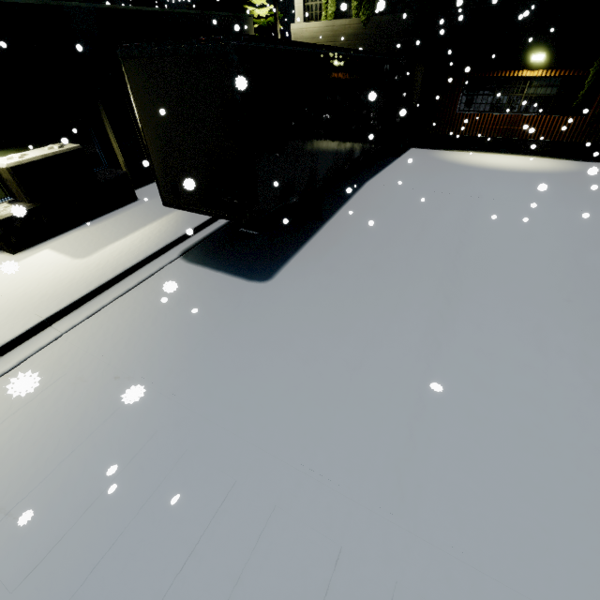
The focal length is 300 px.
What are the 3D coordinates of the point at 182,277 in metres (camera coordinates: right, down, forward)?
(-2.80, -0.52, 7.13)

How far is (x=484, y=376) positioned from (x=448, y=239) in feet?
14.5

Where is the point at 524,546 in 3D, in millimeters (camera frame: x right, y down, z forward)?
(2340, 2565, 3127)

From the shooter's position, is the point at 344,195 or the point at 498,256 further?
the point at 344,195

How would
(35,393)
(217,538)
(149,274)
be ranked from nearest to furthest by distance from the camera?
(217,538) → (35,393) → (149,274)

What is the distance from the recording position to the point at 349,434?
4.10 meters

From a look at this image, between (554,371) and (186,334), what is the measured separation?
6.26 meters

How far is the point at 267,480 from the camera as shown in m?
3.71

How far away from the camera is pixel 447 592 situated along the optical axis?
2.88 meters

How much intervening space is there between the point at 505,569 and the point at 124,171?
40.7 ft

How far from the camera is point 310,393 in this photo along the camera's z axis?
4609mm

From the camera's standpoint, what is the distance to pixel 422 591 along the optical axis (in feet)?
9.52

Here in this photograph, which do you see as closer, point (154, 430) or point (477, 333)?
point (154, 430)

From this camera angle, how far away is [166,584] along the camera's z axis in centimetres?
302

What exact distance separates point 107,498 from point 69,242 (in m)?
7.25

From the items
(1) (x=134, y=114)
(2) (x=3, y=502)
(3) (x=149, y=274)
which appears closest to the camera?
(2) (x=3, y=502)

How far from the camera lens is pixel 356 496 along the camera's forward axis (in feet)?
11.6

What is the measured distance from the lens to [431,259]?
23.8ft

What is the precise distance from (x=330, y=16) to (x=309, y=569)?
21.5 m

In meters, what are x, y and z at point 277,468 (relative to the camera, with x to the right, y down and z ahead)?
(-0.29, 2.14, 3.81)

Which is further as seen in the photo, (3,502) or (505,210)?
(505,210)

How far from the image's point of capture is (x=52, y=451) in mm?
4113

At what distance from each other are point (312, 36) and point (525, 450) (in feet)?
67.9
